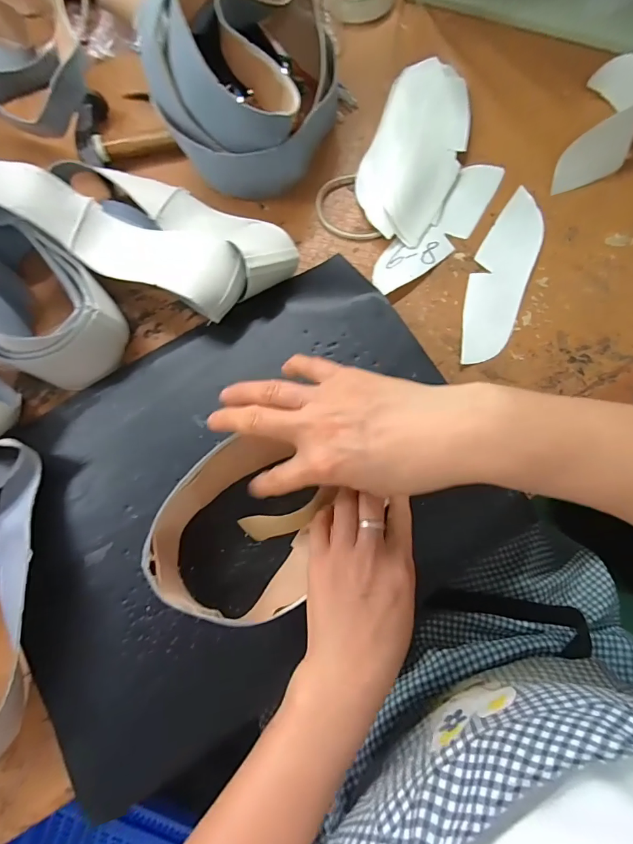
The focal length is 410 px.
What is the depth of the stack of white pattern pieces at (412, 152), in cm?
43.9
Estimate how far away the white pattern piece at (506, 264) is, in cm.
41.8
